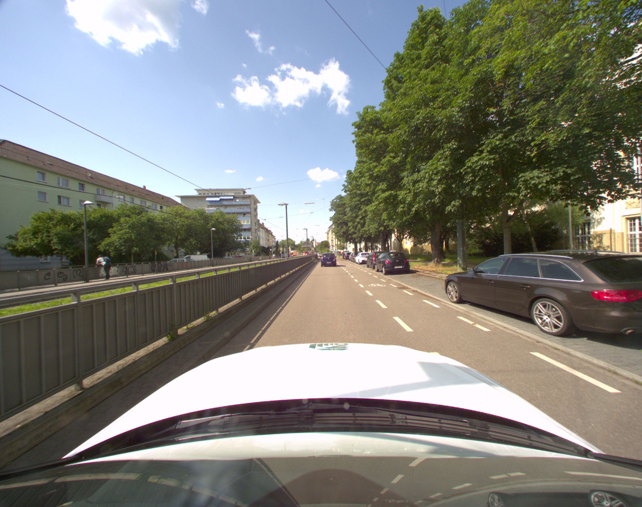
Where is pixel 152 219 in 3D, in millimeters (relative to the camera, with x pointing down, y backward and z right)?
(-4433, -32688, -23493)

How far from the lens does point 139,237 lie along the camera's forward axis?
27039 mm

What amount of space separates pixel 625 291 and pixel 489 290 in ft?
7.38

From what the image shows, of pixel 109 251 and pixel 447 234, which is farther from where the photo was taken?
pixel 109 251

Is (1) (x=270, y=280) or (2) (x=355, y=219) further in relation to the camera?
(2) (x=355, y=219)

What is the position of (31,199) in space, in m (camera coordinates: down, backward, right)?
(-6.99, -32.27, -39.45)

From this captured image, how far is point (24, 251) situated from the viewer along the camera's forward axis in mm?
26038

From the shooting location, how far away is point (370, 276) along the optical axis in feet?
50.1

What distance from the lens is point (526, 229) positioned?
2334cm

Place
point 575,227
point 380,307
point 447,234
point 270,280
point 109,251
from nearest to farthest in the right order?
point 380,307 → point 270,280 → point 575,227 → point 447,234 → point 109,251

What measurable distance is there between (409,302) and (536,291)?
127 inches

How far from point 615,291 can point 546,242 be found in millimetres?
29759

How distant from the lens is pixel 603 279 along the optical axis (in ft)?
14.6

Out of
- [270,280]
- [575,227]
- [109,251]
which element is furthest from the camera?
[109,251]

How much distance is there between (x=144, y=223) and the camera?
92.9ft

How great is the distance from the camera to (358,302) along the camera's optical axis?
285 inches

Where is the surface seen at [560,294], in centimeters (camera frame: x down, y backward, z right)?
(71, -406, 397)

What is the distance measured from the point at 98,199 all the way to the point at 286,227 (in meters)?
44.9

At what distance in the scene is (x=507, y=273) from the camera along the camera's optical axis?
5317 mm

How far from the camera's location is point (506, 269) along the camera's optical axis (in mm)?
5226

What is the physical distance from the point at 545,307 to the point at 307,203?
91.0ft

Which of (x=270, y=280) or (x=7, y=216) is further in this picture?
(x=7, y=216)

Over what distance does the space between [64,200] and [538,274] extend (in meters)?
55.2
